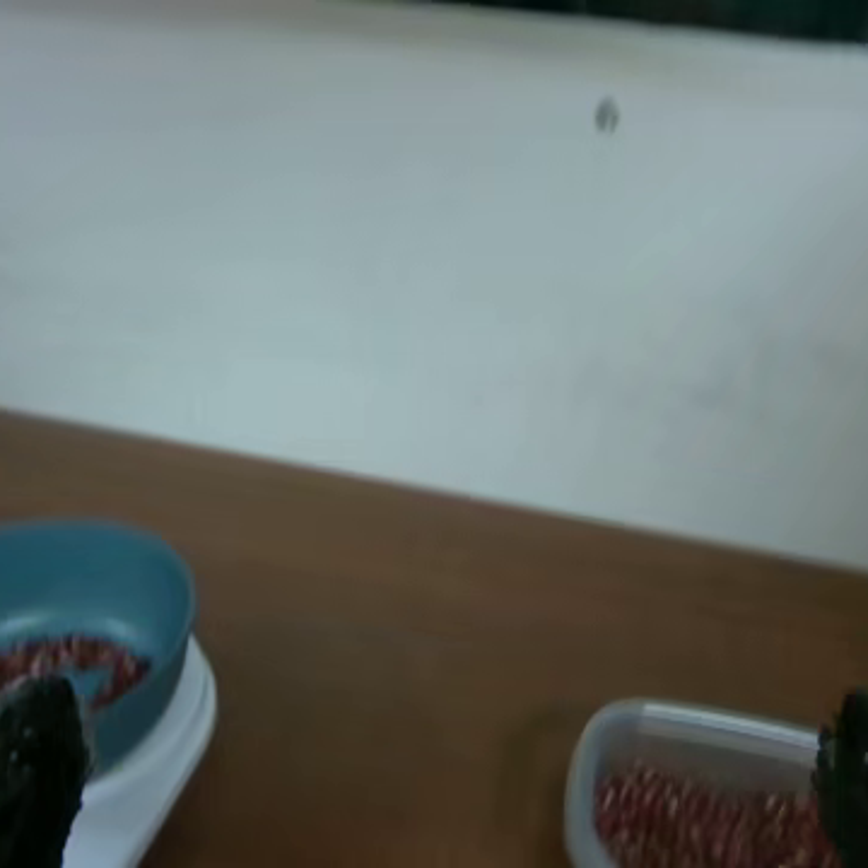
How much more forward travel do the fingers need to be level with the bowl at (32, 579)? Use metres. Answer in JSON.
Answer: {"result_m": 0.301}
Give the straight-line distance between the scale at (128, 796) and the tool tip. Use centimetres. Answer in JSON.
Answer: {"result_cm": 36.6}
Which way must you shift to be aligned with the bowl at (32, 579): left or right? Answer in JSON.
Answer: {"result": "left"}
